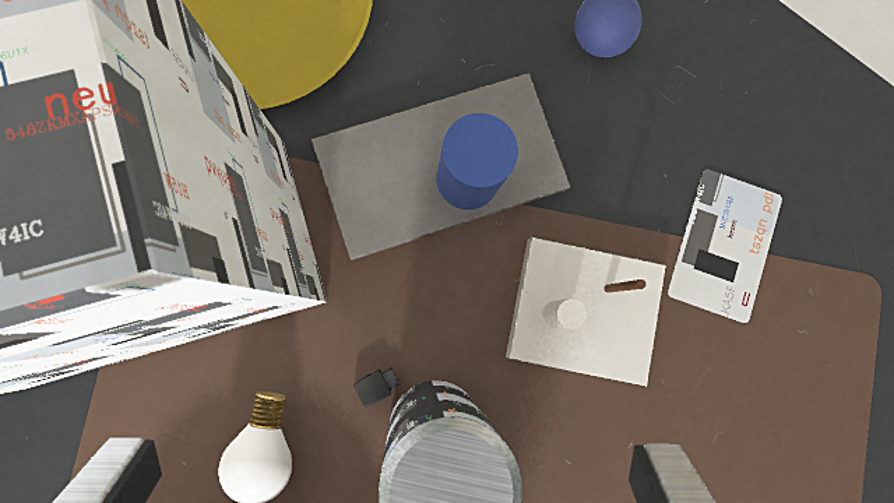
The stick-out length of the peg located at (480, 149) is 6.2 centimeters.
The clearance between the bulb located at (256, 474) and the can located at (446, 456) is 5.4 centimeters.
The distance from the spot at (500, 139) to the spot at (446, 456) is 15.6 centimeters.
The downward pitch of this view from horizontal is 83 degrees.
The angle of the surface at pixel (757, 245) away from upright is 90 degrees.
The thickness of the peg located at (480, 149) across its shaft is 3.8 centimeters.
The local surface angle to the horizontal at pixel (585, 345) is 0 degrees.
